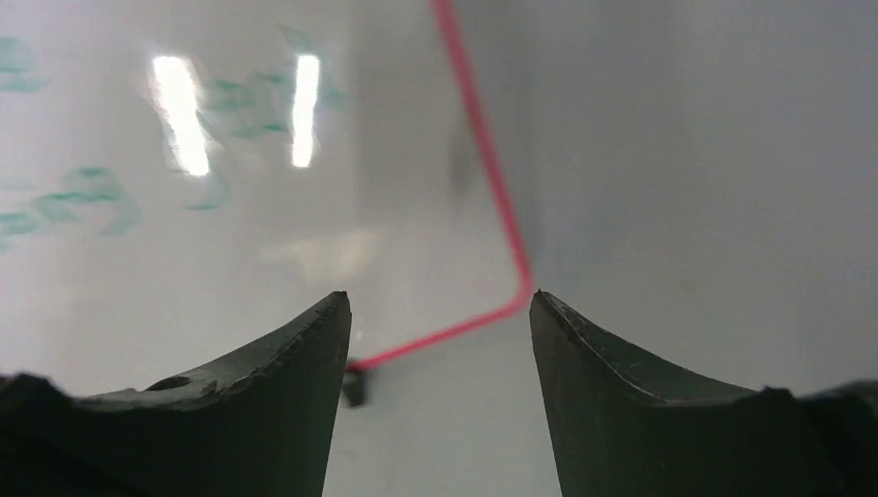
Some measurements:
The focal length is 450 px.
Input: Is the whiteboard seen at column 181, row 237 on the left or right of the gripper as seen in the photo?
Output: Left.
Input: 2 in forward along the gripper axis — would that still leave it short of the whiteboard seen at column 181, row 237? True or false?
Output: True.
